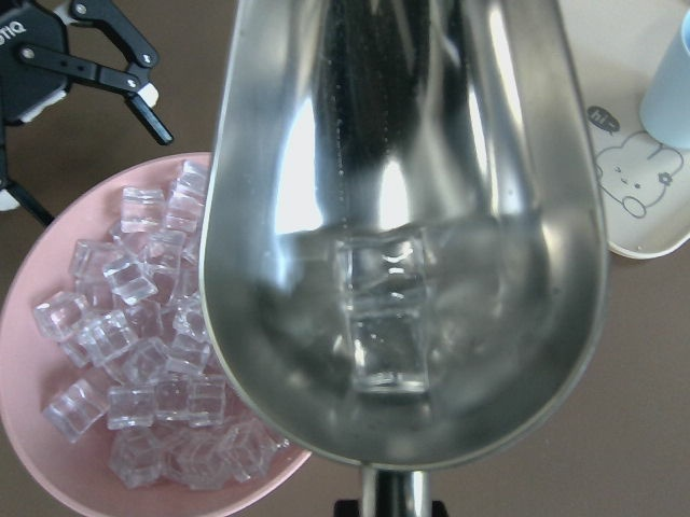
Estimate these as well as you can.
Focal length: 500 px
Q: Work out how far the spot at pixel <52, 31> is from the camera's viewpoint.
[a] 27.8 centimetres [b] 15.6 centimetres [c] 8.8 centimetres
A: [a]
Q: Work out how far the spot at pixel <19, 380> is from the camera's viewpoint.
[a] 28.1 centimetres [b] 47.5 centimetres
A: [a]
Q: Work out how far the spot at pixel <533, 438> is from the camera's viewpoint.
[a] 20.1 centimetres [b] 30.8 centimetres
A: [b]
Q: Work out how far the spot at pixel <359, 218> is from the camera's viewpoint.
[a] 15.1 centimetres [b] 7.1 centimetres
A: [a]
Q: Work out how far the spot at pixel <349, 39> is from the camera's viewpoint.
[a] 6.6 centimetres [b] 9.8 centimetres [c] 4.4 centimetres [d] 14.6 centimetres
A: [d]
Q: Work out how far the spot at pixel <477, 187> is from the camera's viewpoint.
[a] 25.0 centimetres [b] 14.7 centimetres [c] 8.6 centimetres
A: [b]
